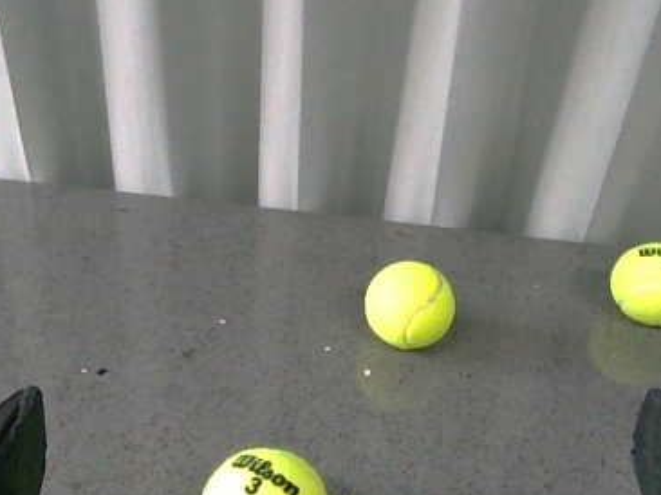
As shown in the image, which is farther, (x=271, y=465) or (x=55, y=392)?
(x=55, y=392)

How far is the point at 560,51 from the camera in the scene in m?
0.658

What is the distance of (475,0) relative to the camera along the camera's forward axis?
2.069ft

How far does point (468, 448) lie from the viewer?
1.558ft

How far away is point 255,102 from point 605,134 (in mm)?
326

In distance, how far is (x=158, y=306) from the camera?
583 millimetres

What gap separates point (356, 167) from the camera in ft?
2.397

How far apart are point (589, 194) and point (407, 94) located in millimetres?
201

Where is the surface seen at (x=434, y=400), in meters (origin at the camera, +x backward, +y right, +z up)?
(-0.515, 0.073, -0.108)

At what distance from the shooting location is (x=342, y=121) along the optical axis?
27.83 inches

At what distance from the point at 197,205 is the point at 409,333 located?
12.15 inches

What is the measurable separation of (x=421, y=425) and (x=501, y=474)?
2.36 inches

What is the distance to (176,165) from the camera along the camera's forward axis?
749mm

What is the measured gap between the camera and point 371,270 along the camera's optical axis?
26.14 inches

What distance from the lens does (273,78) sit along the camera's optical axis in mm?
686

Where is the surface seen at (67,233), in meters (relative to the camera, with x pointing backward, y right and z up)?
(-0.675, -0.253, 0.013)

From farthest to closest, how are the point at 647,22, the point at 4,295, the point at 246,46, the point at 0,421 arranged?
the point at 246,46
the point at 647,22
the point at 4,295
the point at 0,421

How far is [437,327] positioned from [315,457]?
14.4 centimetres

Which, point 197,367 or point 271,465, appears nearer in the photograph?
point 271,465

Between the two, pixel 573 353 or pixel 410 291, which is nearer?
pixel 410 291

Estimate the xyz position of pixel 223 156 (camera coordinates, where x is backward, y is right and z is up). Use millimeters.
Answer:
(-739, -111, 94)

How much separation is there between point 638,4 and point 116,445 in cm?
53.7

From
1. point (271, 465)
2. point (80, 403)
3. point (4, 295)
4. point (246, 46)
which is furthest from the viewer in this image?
point (246, 46)
